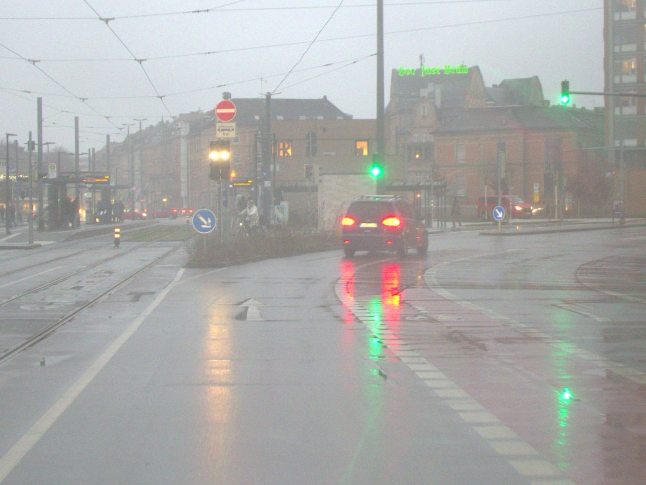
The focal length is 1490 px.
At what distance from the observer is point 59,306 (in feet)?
120

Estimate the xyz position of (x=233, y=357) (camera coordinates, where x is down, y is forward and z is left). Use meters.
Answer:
(2.82, 37.01, 2.22)

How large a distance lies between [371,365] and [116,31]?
38.6 ft

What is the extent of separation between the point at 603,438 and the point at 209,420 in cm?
2727

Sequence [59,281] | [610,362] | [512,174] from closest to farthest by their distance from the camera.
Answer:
[610,362] < [59,281] < [512,174]

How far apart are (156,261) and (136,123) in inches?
135

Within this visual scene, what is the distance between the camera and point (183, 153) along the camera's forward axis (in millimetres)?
37085

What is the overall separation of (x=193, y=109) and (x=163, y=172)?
4708 mm

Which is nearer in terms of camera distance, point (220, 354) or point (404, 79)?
point (220, 354)

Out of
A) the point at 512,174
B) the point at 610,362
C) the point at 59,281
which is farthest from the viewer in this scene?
the point at 512,174

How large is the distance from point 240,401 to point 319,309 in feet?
18.5

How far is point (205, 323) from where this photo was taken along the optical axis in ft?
122

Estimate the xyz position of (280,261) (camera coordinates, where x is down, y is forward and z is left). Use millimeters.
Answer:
(460, 37212, 1051)

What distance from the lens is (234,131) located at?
41260 mm

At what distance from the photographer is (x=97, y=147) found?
121 feet

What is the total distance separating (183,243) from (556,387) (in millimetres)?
24993

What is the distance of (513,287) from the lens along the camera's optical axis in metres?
63.9

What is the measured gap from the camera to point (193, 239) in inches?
1459

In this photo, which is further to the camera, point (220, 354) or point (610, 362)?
point (220, 354)

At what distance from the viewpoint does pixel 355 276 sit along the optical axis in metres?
43.2

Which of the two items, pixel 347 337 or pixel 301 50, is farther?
pixel 301 50

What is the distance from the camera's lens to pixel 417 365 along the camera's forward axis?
47.6 feet

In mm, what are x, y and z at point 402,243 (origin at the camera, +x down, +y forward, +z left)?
(19, 42933, -2300)
